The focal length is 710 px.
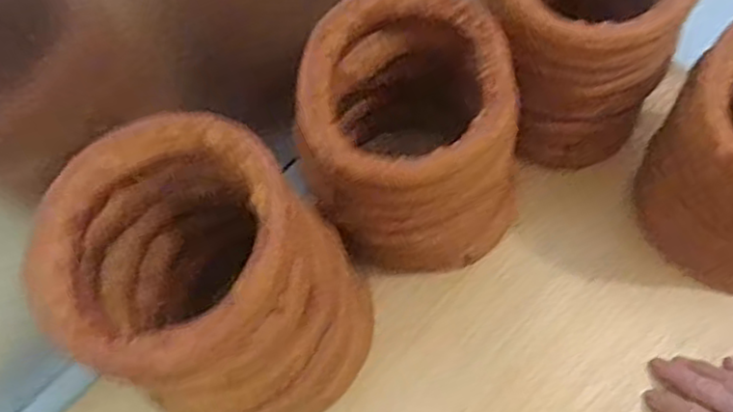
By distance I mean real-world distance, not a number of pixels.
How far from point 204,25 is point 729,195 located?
22.84 inches

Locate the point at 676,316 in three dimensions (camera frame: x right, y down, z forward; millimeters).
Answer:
(261, 94, 571)

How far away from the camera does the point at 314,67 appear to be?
0.487 meters

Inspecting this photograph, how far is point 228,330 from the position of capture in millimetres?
397

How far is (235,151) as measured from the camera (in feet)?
1.392

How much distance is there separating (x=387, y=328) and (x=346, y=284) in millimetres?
84

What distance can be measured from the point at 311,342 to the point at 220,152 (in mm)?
133

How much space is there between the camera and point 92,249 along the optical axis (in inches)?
18.83

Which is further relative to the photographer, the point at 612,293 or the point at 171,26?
the point at 171,26

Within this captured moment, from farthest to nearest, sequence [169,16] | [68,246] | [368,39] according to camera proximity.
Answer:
[169,16] > [368,39] > [68,246]

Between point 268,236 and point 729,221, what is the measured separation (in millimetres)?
315

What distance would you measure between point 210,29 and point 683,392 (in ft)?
1.990

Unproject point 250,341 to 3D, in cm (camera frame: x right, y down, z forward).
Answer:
(-6.7, 8.0, 42.3)

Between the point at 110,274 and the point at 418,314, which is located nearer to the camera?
the point at 110,274

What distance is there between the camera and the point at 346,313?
0.521 meters

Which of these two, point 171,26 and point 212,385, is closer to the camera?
point 212,385

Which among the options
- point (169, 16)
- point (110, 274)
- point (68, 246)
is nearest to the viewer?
point (68, 246)

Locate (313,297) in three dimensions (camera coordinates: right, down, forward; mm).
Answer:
(-33, 60, 462)

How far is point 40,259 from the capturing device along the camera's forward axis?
41.1cm

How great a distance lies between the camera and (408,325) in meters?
0.582

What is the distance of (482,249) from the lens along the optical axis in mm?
590

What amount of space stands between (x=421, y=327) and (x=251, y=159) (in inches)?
9.21

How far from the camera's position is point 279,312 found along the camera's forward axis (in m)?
0.421
